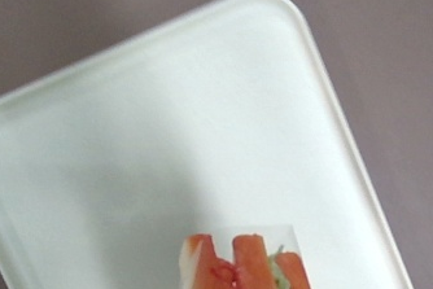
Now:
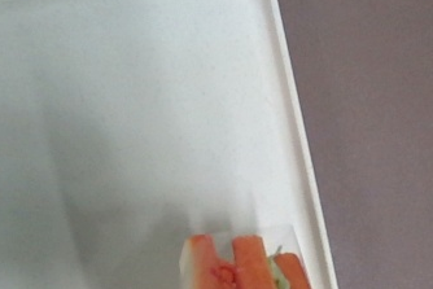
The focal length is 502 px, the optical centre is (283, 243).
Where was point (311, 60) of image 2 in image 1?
[336, 55]
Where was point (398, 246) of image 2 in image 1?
[420, 171]
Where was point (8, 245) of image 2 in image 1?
[165, 213]
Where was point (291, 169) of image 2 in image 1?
[335, 131]
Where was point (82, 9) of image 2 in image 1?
[185, 56]
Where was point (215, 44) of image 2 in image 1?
[271, 59]
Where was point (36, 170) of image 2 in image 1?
[175, 163]
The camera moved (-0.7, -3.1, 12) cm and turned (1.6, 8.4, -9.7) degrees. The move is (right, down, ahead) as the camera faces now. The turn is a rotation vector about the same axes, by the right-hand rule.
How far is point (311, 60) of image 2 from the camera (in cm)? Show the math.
In image 1: (336, 55)
Lens distortion: small
Without the rotation = (336, 55) rotated by (-1.6, -8.4, 9.7) degrees = (292, 78)
Parallax in x = 292 - 311 = -19 px
Pixels from centre = 292 - 283 = 9 px
Depth = (focal length * move right - pixels from centre * move ahead) / parallax = (502 * (-0.7) - 9 * 12) / (-19) = (-351.4 - 108) / (-19) = -459.4 / (-19) = 24.2 cm
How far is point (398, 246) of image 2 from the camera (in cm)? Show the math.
In image 1: (420, 171)
Lens distortion: small
Without the rotation = (420, 171) rotated by (-1.6, -8.4, 9.7) degrees = (352, 204)
Parallax in x = 352 - 398 = -46 px
Pixels from centre = 352 - 283 = 69 px
Depth = (focal length * move right - pixels from centre * move ahead) / parallax = (502 * (-0.7) - 69 * 12) / (-46) = (-351.4 - 828) / (-46) = -1179.4 / (-46) = 25.6 cm
